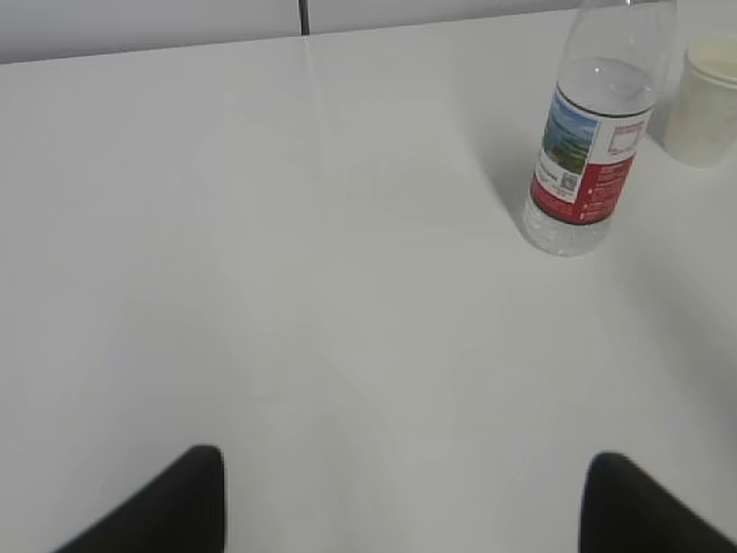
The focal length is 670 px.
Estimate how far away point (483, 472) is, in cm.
36.6
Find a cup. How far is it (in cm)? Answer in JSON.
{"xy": [730, 68], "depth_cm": 51.8}
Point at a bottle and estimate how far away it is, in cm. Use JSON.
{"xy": [619, 44], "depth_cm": 37.1}
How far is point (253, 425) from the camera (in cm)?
38.1
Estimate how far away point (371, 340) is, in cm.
42.5
